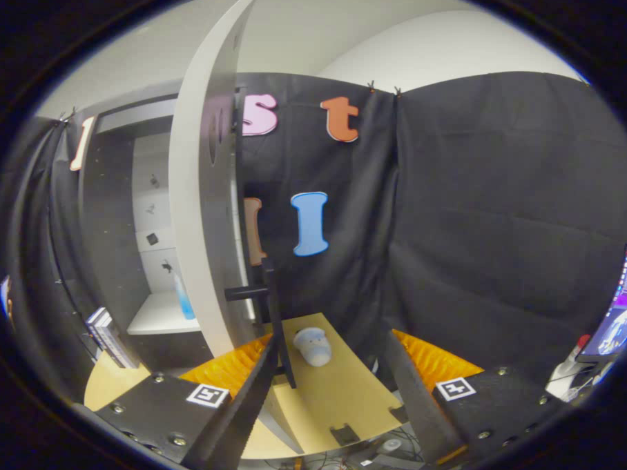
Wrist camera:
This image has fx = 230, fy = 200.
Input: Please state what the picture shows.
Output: The picture shows a gripper with orange parts facing an open cabinet with a pale door, surrounded by black cloth on which large coloured letters are mounted.
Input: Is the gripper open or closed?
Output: The gripper is open.
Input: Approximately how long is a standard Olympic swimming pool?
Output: A standard Olympic swimming pool is 50 metres long.
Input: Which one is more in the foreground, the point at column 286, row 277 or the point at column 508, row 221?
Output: point at column 508, row 221
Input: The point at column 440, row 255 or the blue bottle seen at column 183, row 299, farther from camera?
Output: point at column 440, row 255
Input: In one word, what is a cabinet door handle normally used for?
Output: Opening
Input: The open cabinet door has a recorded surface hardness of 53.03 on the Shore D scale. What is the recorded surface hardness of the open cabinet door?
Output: The recorded surface hardness of the cabinet door is 53.03 on the Shore D scale.
